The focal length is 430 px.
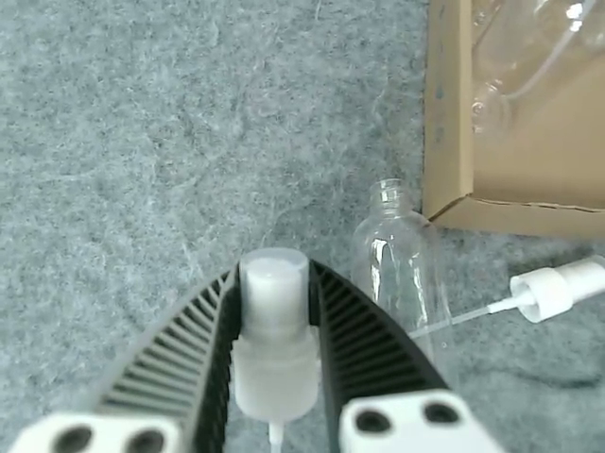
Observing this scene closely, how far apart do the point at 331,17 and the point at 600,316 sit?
0.767 feet

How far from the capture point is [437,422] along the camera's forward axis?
0.250 ft

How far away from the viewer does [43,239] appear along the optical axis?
9.81 inches

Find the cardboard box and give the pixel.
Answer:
(450,113)

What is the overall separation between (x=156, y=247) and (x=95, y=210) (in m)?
0.044

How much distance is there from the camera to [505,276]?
9.30 inches

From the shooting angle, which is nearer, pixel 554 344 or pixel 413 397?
pixel 413 397

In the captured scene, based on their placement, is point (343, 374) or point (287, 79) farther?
point (287, 79)

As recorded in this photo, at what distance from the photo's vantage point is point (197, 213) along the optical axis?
250 mm

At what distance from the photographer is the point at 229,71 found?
0.877ft

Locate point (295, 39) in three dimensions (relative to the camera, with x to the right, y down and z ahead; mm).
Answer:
(-4, -122, 272)

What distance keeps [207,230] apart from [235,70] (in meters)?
0.103

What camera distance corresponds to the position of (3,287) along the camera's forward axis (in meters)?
0.243

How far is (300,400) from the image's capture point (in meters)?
0.131

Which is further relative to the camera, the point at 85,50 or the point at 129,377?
the point at 85,50

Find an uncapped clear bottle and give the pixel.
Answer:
(401, 255)

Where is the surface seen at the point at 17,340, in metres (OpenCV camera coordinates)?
(-0.155, 0.060, 0.233)

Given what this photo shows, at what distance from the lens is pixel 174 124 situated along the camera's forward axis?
0.260m

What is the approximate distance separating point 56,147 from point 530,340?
0.287 meters
